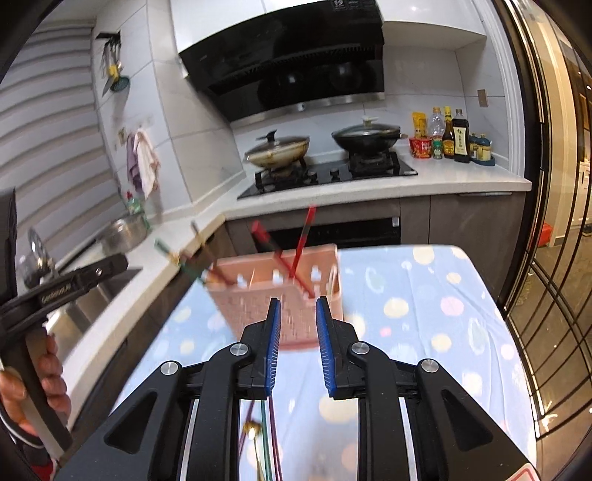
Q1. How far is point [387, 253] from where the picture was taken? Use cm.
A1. roughly 48.3 cm

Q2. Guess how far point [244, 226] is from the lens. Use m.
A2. roughly 0.911 m

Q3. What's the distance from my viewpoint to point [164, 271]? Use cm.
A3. roughly 56.0 cm

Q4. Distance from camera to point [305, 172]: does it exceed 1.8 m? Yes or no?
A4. no

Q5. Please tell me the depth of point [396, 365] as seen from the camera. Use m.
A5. roughly 0.072 m

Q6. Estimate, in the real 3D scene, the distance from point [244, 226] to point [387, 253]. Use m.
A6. roughly 0.605 m

